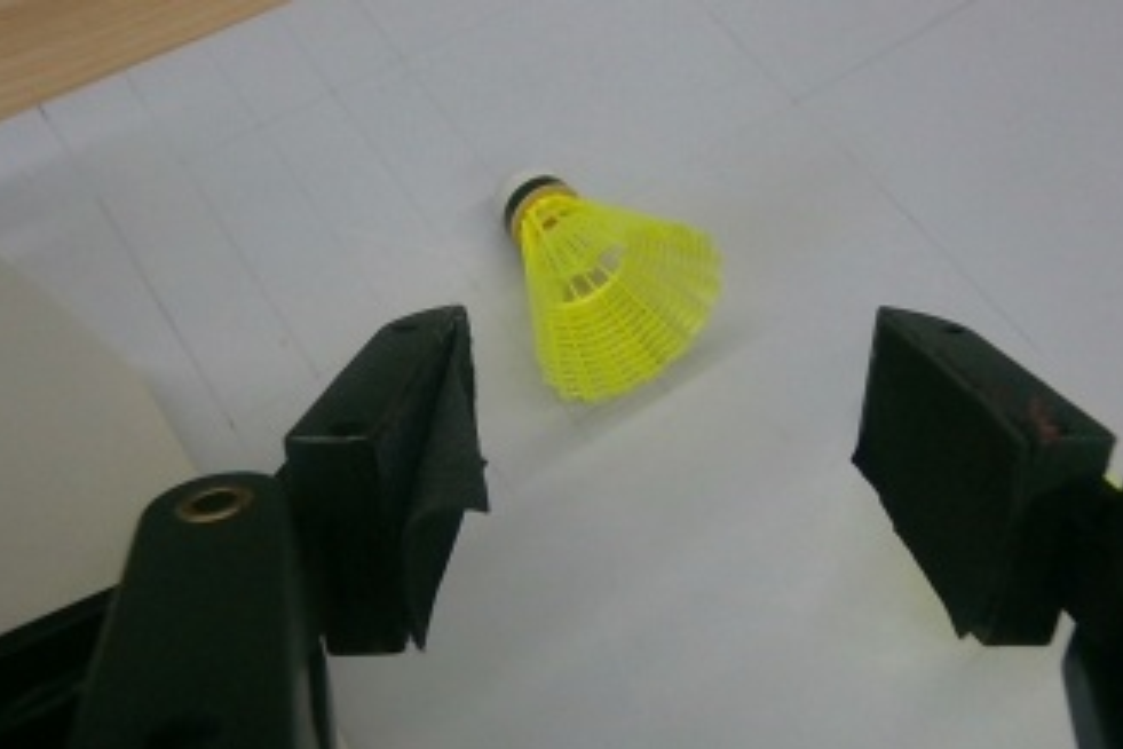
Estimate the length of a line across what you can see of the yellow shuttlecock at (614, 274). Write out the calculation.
Physical size ≈ 6.0 cm
Endpoints: (529, 295), (716, 249)
Size in the image = sqrt((716 - 529)^2 + (295 - 249)^2) = 193 px
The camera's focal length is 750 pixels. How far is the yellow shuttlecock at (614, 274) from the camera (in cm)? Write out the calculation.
Distance from the camera = focal length * physical size / size in the image = 750 * 6.0 / 193 = 23.3 cm
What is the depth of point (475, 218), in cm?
27.0
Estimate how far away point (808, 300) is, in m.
0.268
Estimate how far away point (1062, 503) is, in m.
0.077
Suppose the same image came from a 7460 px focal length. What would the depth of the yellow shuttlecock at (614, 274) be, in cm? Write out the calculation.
Distance from the camera = focal length * physical size / size in the image = 7460 * 6.0 / 193 = 231.9 cm
